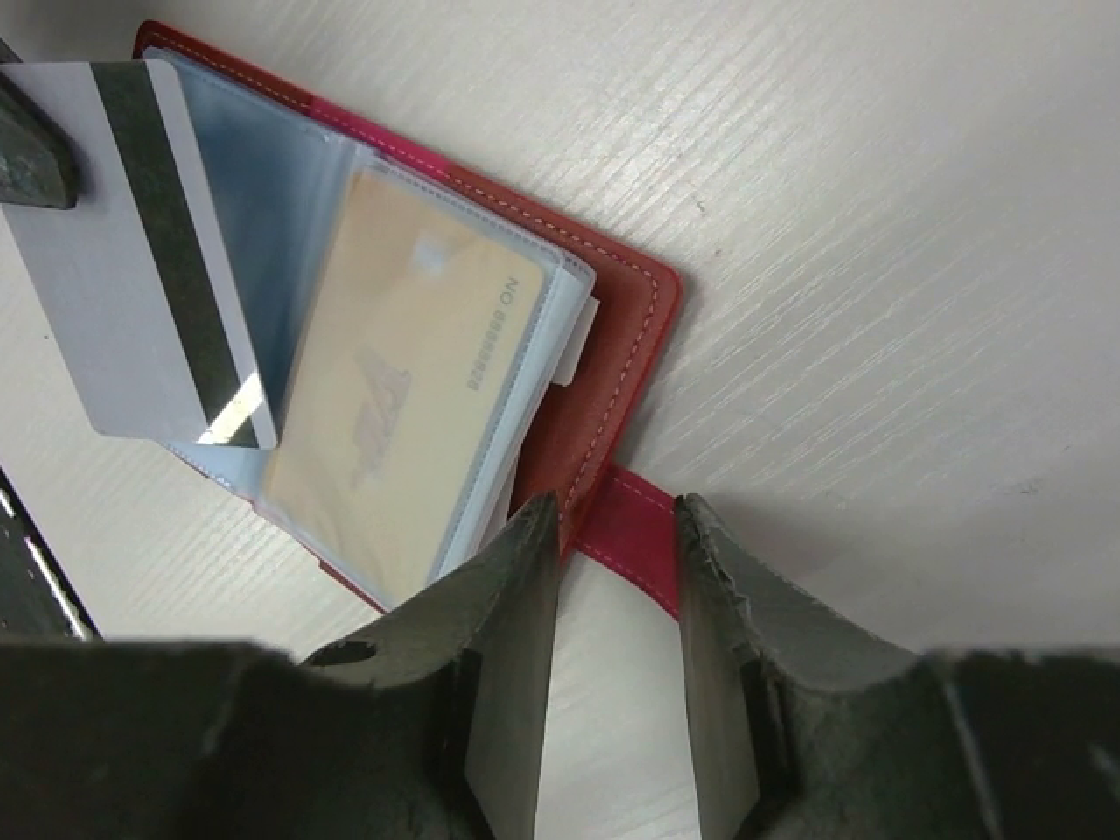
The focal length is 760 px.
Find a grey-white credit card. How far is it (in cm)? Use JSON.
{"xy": [123, 254], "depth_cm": 16.6}
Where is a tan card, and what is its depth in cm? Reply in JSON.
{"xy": [427, 289], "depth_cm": 15.8}
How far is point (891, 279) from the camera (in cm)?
13.3
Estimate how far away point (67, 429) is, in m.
0.233
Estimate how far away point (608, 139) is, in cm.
14.9
